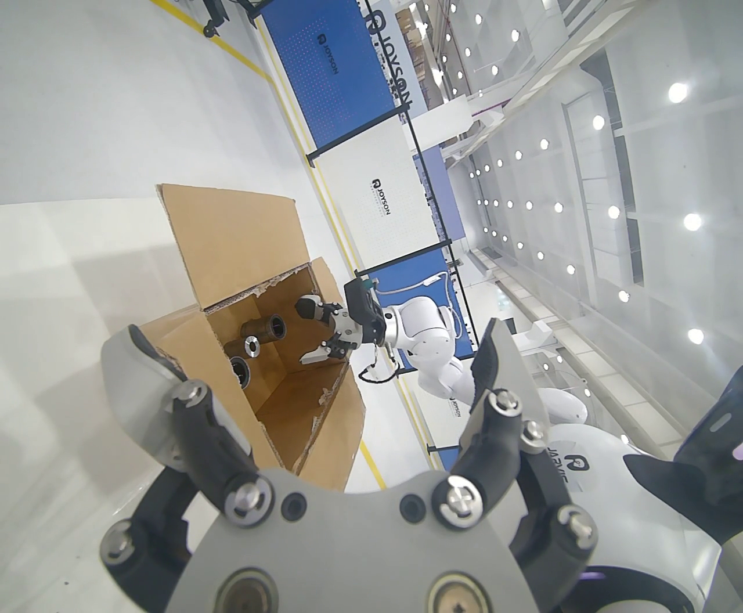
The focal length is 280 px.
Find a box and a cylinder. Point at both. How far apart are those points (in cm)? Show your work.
Box: at (241, 243), depth ≈ 33.2 cm
Cylinder: at (269, 328), depth ≈ 51.0 cm
Gap across the image ≈ 11.5 cm
Depth gap = 51.0 - 33.2 = 17.8 cm
Total distance = √(gap across the image² + depth gap²) = √(11.5² + 17.8²) = 21.2 cm
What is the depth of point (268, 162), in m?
2.108
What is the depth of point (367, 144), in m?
2.678
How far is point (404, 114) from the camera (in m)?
2.572
